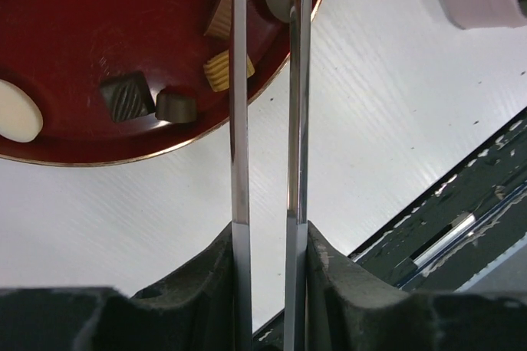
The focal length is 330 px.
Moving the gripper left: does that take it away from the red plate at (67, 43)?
No.
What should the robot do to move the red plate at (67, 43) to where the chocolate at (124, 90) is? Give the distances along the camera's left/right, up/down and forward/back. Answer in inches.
1.3 inches to the right, 1.1 inches down, 0.1 inches forward.
